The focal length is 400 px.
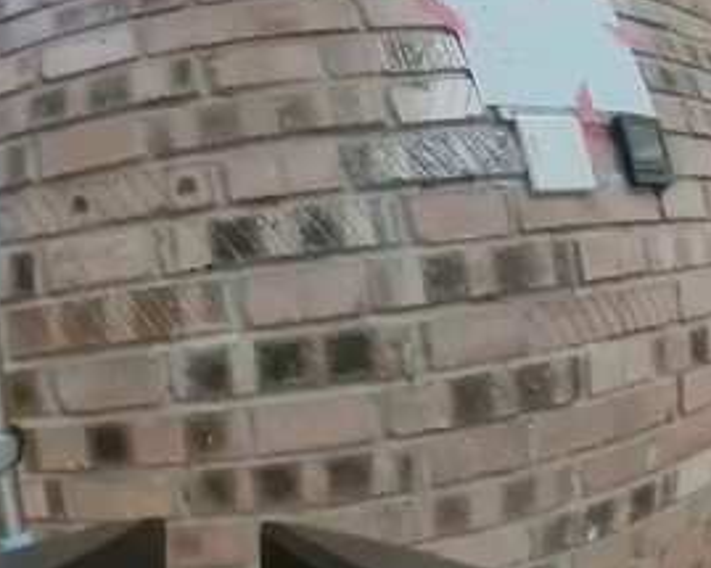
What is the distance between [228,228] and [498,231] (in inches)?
10.77

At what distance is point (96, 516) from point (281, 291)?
0.299 meters

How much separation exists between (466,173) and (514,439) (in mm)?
277

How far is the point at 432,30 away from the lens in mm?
446

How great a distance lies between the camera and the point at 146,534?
0.082 meters

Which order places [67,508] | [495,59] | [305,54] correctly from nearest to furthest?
[67,508] < [305,54] < [495,59]

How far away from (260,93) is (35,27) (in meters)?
0.295

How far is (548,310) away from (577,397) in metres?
0.103

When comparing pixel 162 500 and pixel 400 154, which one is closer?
pixel 162 500

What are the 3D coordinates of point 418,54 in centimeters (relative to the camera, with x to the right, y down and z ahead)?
(8.1, -25.2, 43.7)

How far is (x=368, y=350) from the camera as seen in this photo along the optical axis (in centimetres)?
38.5

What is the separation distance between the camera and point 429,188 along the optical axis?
0.418 meters

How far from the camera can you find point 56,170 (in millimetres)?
325

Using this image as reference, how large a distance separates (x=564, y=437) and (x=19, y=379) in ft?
1.927

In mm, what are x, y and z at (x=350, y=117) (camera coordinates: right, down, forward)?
(0, -168, 405)

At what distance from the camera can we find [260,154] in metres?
0.380

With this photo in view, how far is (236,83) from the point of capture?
38.3cm

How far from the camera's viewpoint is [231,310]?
357 mm

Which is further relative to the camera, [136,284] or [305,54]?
[305,54]

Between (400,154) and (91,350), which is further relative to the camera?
(400,154)

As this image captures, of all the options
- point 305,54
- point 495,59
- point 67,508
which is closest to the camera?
point 67,508

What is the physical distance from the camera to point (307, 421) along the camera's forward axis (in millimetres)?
364

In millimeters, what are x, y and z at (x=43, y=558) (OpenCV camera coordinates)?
(-59, 57, 52)
